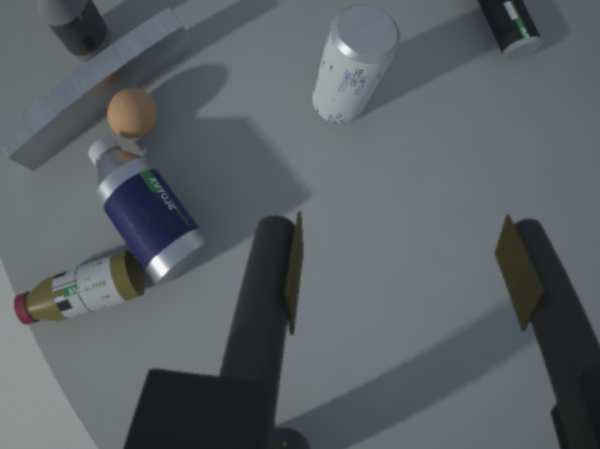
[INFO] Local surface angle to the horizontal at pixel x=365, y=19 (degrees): 0°
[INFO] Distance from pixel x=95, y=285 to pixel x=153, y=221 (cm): 8.1 cm
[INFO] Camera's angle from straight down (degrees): 8°
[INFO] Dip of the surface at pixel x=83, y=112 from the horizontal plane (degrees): 90°
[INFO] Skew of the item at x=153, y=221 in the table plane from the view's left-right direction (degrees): 50°
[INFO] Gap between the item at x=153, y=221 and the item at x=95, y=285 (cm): 0.6 cm
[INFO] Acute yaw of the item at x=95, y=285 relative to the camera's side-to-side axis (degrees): 19°
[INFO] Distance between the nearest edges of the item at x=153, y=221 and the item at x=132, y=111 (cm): 0.5 cm
